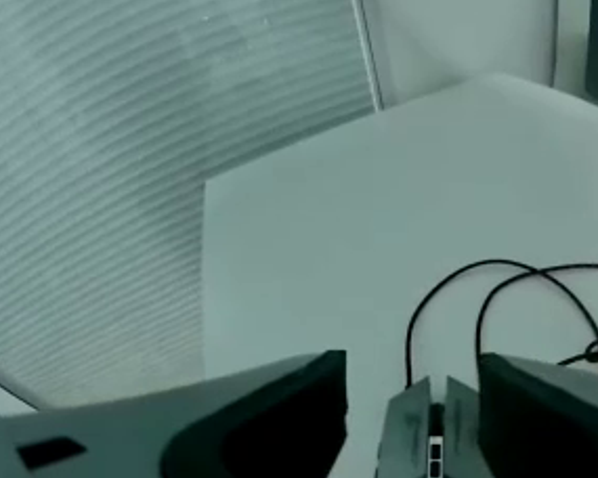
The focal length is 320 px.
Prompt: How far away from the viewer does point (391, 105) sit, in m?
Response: approx. 0.519 metres

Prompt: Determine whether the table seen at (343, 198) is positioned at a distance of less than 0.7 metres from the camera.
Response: yes

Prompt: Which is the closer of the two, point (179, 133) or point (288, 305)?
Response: point (288, 305)

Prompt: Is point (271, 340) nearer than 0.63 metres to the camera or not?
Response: yes

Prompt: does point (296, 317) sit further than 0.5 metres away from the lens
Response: no

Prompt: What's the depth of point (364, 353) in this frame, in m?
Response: approx. 0.215 metres

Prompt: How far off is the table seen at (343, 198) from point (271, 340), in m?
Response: approx. 0.171 metres

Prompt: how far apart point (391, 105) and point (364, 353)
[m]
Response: approx. 0.457 metres

